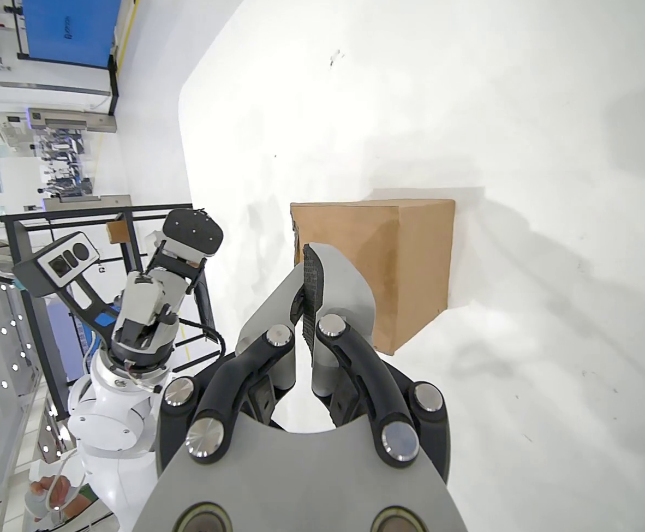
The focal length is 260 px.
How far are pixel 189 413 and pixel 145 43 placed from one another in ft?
11.853

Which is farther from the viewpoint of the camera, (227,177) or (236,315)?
(236,315)

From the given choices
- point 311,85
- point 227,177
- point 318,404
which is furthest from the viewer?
point 227,177

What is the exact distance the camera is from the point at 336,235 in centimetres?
14.5

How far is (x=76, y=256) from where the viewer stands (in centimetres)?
22.7

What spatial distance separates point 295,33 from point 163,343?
328 millimetres

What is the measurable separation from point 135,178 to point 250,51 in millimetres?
4069

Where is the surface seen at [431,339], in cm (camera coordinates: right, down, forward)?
(8.5, 6.0, 21.0)

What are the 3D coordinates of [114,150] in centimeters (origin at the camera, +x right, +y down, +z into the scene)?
(-322.5, -176.0, 372.6)

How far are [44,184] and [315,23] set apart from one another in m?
5.340

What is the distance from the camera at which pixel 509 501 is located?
188 millimetres

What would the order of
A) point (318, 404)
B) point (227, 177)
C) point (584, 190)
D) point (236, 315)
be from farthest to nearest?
point (236, 315) → point (227, 177) → point (318, 404) → point (584, 190)

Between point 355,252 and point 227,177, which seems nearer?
point 355,252

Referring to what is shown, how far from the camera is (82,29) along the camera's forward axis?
2.523 metres

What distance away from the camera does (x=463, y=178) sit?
16.9cm

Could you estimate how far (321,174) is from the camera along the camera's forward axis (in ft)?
0.838

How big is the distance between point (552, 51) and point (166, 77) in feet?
9.407

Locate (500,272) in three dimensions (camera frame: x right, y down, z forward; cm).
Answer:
(11.2, 0.5, 16.7)

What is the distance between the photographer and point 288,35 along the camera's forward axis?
245mm

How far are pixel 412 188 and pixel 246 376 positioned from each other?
17.5 centimetres

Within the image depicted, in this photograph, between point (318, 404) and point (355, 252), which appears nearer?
point (355, 252)

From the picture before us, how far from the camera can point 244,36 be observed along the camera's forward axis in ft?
0.961
